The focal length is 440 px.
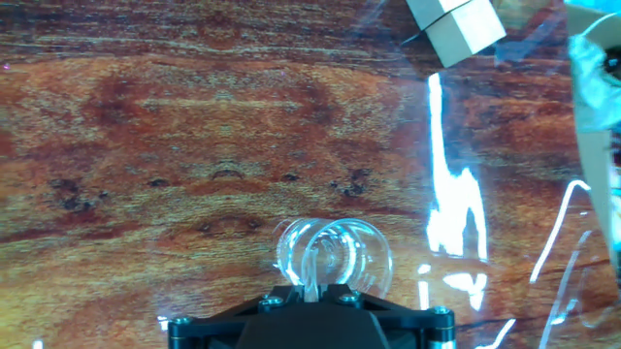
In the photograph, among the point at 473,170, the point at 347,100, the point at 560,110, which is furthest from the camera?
the point at 560,110

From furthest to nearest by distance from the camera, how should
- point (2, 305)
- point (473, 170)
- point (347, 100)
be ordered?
point (473, 170) > point (347, 100) > point (2, 305)

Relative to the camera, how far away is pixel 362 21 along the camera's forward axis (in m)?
0.572

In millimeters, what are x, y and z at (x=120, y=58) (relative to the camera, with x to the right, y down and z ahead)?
(-213, -135, 485)

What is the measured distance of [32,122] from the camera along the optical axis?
18.01 inches

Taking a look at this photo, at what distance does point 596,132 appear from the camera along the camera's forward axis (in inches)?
50.52

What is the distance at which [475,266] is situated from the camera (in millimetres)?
599

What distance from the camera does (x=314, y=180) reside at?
54.2 centimetres

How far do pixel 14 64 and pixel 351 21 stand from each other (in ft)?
1.270

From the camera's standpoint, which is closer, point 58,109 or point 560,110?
point 58,109

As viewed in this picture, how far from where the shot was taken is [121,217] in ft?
1.568

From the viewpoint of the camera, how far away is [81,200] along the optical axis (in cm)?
46.7

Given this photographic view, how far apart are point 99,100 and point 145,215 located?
0.134 metres

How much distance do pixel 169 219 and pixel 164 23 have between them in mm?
222

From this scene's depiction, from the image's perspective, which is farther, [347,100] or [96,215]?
[347,100]

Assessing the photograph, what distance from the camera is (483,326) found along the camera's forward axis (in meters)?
0.597

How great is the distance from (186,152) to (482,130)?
15.73 inches

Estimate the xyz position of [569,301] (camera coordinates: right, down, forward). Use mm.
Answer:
(367, 175, 634)

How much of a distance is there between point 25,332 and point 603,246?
0.755m

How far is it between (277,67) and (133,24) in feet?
0.545

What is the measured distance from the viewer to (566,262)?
639 millimetres

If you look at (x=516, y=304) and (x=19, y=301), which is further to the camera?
(x=516, y=304)

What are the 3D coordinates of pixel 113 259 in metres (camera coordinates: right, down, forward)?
(-0.216, 0.084, 0.473)
